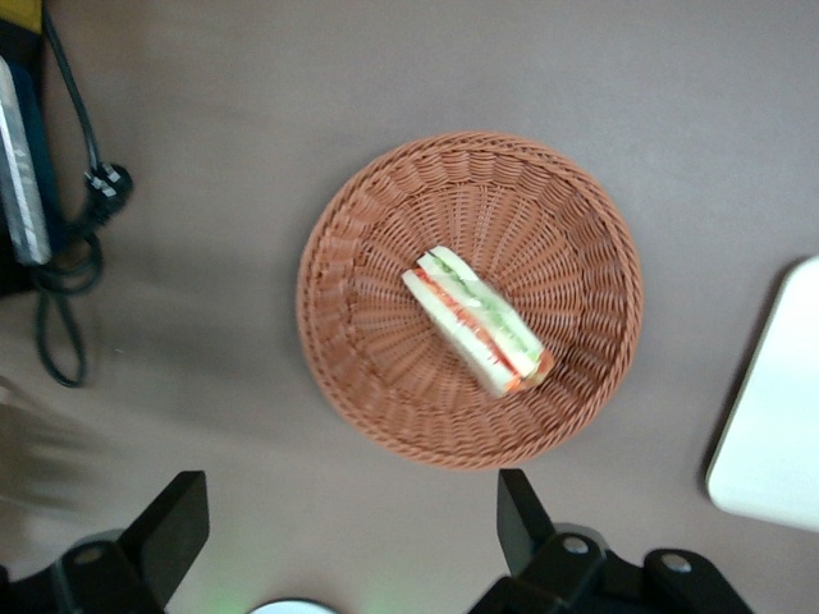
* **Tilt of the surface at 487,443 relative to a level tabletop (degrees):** 59
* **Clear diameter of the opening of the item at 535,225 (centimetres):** 27.3
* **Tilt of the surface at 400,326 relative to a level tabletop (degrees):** 2
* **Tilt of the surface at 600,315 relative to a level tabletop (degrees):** 62
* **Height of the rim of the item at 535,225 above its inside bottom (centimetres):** 4.2
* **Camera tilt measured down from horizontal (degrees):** 77
